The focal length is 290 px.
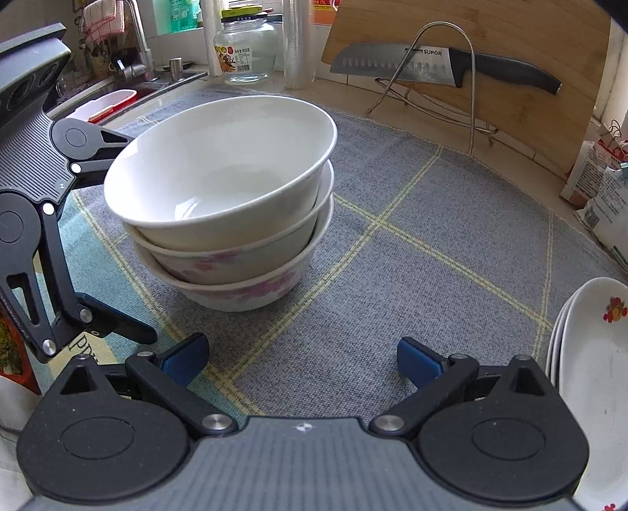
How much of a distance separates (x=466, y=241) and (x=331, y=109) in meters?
0.253

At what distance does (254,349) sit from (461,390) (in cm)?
11.1

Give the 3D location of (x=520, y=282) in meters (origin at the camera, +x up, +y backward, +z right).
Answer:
(-0.010, -0.178, 0.165)

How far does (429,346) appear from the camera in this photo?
6.04 inches

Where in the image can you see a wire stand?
(466,79)

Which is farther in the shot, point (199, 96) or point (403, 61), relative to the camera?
point (199, 96)

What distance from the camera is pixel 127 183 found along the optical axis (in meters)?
0.121

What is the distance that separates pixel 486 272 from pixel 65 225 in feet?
1.248

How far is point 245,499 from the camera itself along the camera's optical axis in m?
0.033

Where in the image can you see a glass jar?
[247, 51]

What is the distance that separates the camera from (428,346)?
0.153 metres

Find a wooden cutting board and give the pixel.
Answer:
(550, 39)

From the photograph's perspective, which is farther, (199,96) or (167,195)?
(199,96)

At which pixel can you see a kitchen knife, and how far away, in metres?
(431, 63), 0.248 metres

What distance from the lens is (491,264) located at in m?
0.189

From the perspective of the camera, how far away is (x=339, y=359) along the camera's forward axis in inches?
5.94

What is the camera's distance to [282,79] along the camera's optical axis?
1.462ft

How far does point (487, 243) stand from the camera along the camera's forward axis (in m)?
0.202

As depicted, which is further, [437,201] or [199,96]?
[199,96]

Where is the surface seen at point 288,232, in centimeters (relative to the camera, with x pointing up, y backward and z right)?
(1.3, -10.8, -0.6)

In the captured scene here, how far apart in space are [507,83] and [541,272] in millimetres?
202
